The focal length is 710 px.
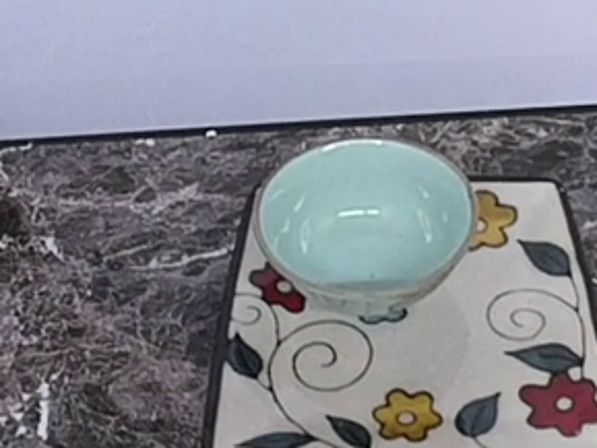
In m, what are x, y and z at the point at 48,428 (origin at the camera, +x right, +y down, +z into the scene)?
(-0.144, 0.118, 0.380)

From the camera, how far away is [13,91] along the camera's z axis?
58.2 centimetres

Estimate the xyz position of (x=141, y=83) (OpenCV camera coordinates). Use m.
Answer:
(-0.131, -0.112, 0.568)

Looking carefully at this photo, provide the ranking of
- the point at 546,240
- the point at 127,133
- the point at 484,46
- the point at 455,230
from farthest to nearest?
the point at 127,133
the point at 484,46
the point at 546,240
the point at 455,230

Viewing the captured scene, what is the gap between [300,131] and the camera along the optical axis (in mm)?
556

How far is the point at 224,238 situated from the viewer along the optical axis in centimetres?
47.4

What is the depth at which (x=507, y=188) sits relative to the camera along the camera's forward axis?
0.458m

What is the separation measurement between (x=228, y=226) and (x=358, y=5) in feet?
0.622

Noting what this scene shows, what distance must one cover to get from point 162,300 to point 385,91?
25.0 cm

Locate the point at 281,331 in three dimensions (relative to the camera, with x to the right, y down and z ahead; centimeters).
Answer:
(-1.0, 6.1, 40.1)

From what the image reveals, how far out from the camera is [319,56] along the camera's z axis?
0.541 m

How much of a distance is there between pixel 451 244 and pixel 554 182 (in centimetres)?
13.1

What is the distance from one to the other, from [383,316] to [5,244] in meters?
0.279

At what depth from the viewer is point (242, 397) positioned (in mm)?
367

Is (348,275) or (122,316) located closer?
(348,275)

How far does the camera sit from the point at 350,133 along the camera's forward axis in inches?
21.51

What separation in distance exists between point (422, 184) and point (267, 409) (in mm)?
152

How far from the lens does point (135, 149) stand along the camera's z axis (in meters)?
0.554

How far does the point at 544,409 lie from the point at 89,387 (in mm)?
252

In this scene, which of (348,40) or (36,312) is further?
(348,40)

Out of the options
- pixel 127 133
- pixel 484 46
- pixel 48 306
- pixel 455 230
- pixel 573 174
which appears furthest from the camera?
pixel 127 133

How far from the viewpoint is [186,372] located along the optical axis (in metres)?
0.401

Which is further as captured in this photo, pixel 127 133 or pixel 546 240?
pixel 127 133
